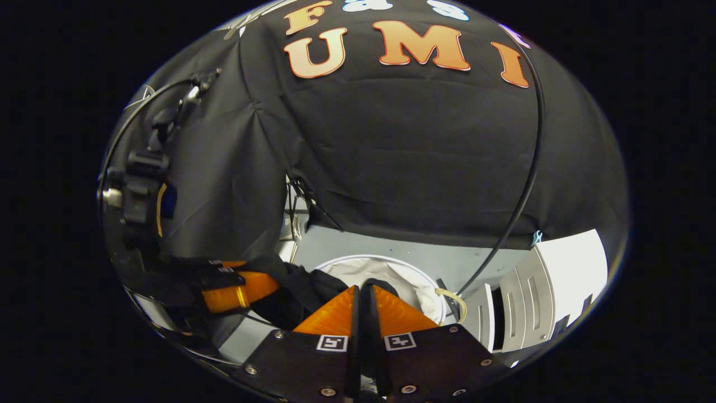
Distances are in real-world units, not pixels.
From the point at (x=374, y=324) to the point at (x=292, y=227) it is 116.0 centimetres.
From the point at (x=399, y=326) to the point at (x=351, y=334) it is 2.7 centimetres.
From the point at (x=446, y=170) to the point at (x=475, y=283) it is 83.0 centimetres.
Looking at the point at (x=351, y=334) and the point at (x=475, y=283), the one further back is the point at (x=475, y=283).
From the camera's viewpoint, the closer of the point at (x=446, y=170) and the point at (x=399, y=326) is the point at (x=399, y=326).
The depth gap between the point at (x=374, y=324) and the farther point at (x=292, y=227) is 106.2 centimetres.
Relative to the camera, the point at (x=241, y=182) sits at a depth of 77.1 centimetres.
